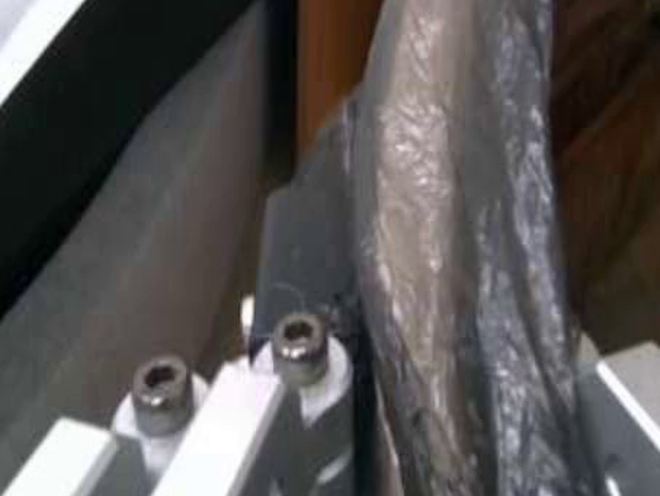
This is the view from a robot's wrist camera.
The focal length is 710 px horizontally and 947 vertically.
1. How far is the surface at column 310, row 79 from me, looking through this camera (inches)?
In camera coordinates, the surface at column 310, row 79 has a depth of 27.2 in.
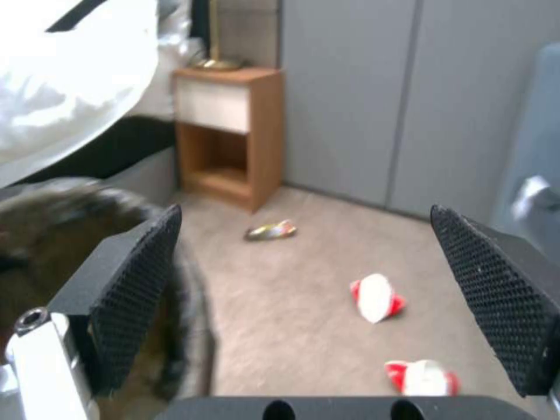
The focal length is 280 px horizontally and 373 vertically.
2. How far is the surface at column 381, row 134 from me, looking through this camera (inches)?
In camera coordinates, the surface at column 381, row 134 has a depth of 47.7 in.
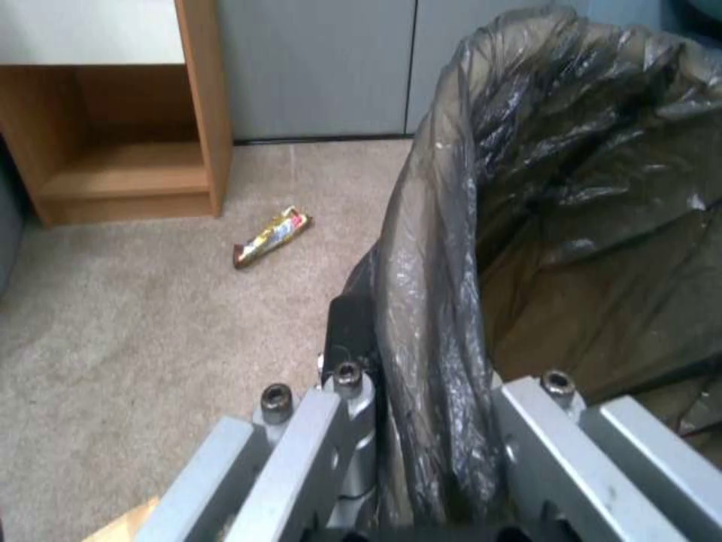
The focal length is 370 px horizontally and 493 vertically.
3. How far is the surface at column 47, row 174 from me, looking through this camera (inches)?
In camera coordinates, the surface at column 47, row 174 has a depth of 33.5 in.
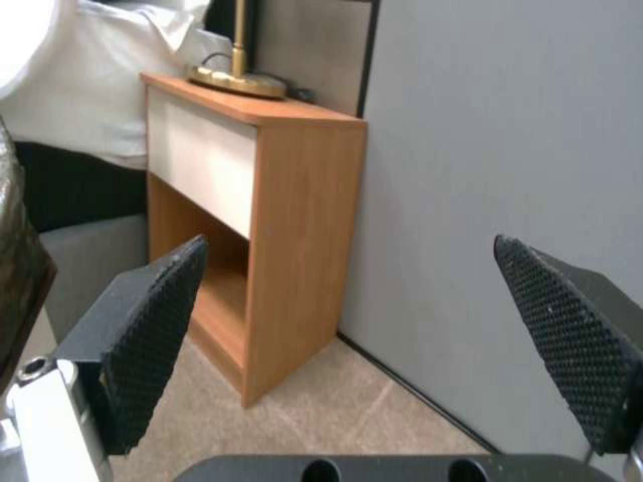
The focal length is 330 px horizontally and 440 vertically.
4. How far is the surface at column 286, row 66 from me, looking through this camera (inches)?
In camera coordinates, the surface at column 286, row 66 has a depth of 32.9 in.
